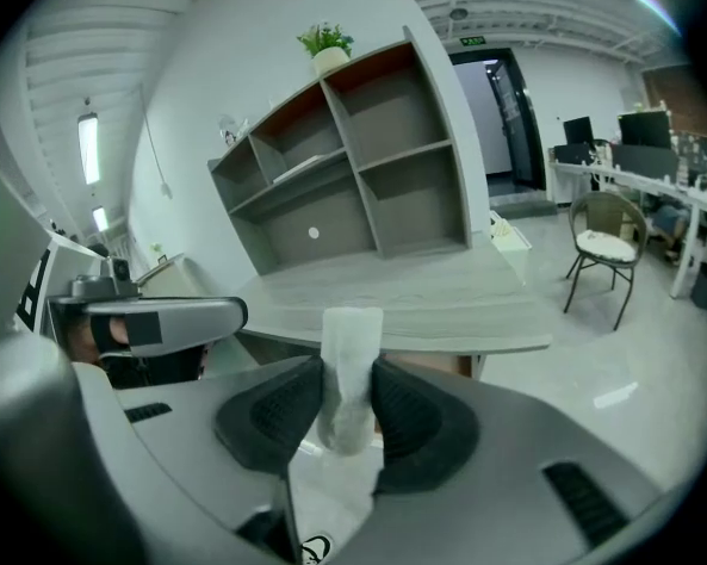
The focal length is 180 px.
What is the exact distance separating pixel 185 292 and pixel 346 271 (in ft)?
5.171

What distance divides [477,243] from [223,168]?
997mm

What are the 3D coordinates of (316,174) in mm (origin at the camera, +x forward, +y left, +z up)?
(567, 130, 383)

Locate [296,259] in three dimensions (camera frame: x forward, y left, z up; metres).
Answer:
(0.840, 0.277, 0.111)

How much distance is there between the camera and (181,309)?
86mm

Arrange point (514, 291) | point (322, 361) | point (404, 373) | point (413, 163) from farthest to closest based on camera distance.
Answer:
1. point (413, 163)
2. point (514, 291)
3. point (322, 361)
4. point (404, 373)

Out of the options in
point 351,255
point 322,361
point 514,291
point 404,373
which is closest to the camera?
point 404,373

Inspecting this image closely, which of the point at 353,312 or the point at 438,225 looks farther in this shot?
the point at 438,225

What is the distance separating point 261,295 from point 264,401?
0.627m

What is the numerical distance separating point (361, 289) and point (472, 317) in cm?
24.8

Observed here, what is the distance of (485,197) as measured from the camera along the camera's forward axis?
1.431ft

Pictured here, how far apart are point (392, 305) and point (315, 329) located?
0.160 metres

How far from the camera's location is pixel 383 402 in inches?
3.82

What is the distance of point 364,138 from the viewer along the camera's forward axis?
0.459 metres

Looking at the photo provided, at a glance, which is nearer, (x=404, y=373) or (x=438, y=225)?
(x=404, y=373)

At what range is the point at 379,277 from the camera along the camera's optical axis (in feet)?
1.491

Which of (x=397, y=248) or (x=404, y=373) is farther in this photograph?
(x=397, y=248)

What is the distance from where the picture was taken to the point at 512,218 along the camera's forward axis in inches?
82.30

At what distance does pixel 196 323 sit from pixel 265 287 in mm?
622

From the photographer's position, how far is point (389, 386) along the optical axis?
0.304 ft

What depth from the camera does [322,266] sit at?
65.9cm

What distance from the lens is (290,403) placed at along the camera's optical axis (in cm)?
7.9

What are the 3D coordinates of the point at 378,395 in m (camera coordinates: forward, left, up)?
(0.102, -0.016, -0.070)
